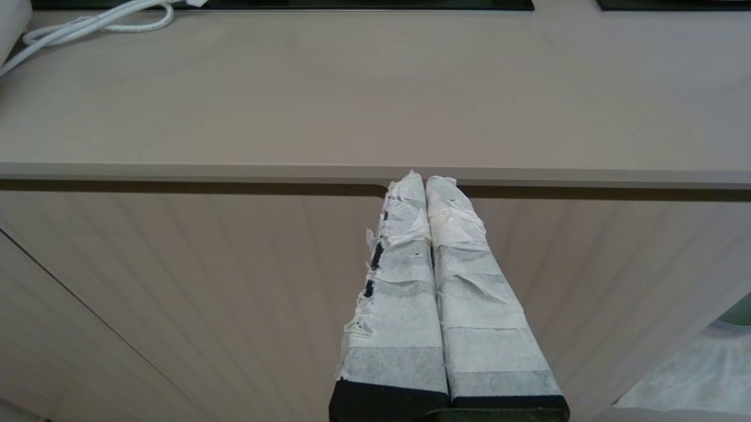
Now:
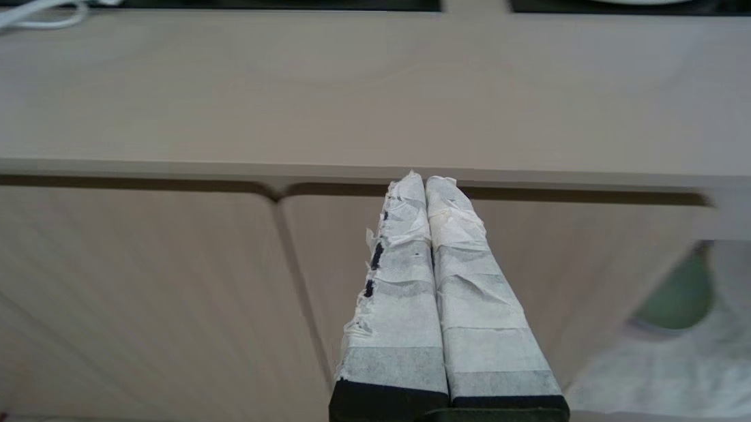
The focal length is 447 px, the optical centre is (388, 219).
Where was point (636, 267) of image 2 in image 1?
[743, 264]
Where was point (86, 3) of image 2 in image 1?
[173, 5]
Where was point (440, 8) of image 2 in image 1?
[526, 7]
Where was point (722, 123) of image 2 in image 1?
out of view
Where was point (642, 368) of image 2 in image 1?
[710, 365]
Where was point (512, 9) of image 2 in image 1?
[600, 8]
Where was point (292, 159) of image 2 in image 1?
[420, 159]
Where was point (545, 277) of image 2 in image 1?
[647, 274]
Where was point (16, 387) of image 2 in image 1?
[68, 394]
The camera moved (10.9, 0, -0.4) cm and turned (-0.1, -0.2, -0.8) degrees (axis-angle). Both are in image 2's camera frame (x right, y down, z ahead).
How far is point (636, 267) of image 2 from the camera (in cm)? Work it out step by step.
In image 1: (743, 264)
Lens distortion: small
With the camera's turn undone = (743, 264) rotated by (0.1, 0.2, 0.8) degrees = (745, 268)
Disparity in x = 745 − 636 = 109 px
Pixels from centre = 745 − 388 = 357 px
Depth = (focal length × move right − pixels from centre × move ahead) ÷ disparity = (447 × 10.9 − 357 × (-0.4)) ÷ 109 = (4872.3 − (-142.8)) ÷ 109 = 5015.1 ÷ 109 = 46.0 cm
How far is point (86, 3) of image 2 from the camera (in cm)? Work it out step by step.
In image 1: (173, 5)
Lens distortion: small
With the camera's turn undone = (173, 5) rotated by (0.1, 0.2, 0.8) degrees = (178, 1)
Disparity in x = 178 − 86 = 92 px
Pixels from centre = 178 − 388 = -210 px
Depth = (focal length × move right − pixels from centre × move ahead) ÷ disparity = (447 × 10.9 − (-210) × (-0.4)) ÷ 92 = (4872.3 − 84) ÷ 92 = 4788.3 ÷ 92 = 52.0 cm
